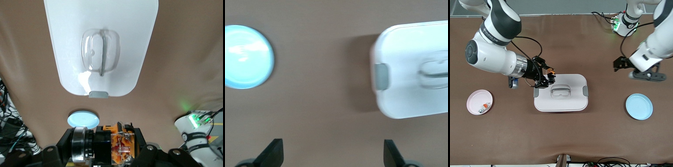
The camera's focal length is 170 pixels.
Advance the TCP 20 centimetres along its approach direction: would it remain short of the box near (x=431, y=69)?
Yes.
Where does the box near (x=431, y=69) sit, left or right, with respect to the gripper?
Right.
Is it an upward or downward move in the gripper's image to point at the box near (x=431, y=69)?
Up.
